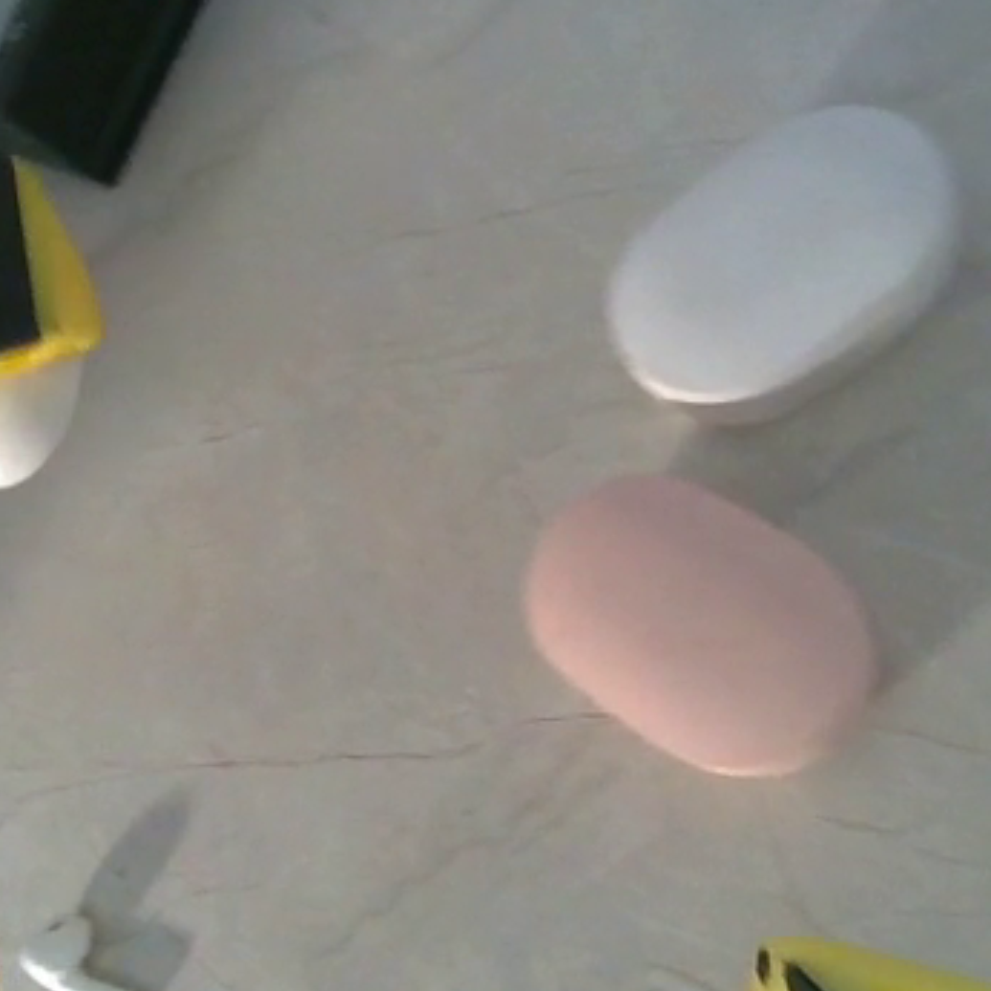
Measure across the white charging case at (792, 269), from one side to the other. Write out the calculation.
True size ≈ 4.3 cm
Edges: (716, 167), (861, 360)
Apparent size = √((861 - 716)² + (360 - 167)²) = 241 px
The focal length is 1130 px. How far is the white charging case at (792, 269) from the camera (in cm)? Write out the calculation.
Distance = focal length · true size / apparent size = 1130 · 4.3 / 241 = 20.2 cm
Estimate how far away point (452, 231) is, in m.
0.26
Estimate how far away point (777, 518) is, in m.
0.21
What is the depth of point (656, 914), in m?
0.20
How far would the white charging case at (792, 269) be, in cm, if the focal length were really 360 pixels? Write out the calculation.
Distance = focal length · true size / apparent size = 360 · 4.3 / 241 = 6.4 cm
